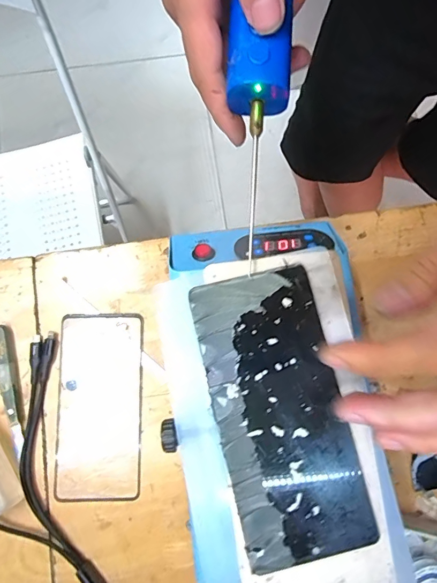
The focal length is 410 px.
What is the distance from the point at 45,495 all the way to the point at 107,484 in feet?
0.163

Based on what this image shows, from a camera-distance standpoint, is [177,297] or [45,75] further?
[45,75]

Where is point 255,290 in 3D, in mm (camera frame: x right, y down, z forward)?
(21, -1, 231)

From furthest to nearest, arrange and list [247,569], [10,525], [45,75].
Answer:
[45,75] > [10,525] > [247,569]

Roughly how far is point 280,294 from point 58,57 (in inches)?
18.09

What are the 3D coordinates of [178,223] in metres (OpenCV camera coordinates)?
(-0.110, -0.186, 1.106)

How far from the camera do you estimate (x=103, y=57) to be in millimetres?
1144

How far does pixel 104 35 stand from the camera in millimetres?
1172

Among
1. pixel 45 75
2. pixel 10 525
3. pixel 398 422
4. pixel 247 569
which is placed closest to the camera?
pixel 398 422

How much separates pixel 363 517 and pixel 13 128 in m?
1.243

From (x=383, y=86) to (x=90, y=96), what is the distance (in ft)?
2.913

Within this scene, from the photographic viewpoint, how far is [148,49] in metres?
1.160

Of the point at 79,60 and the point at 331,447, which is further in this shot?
the point at 79,60

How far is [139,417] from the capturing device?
349 millimetres

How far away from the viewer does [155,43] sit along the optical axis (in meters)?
1.164

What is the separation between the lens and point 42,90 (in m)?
1.117

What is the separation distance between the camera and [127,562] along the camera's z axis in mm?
327

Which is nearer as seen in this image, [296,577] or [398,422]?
[398,422]

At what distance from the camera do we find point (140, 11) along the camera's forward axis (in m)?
1.189

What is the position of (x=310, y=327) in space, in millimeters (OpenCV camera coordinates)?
(52, 20, 229)

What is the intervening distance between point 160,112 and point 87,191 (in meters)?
0.598

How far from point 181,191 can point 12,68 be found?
0.568m

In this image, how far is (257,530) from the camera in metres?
0.211
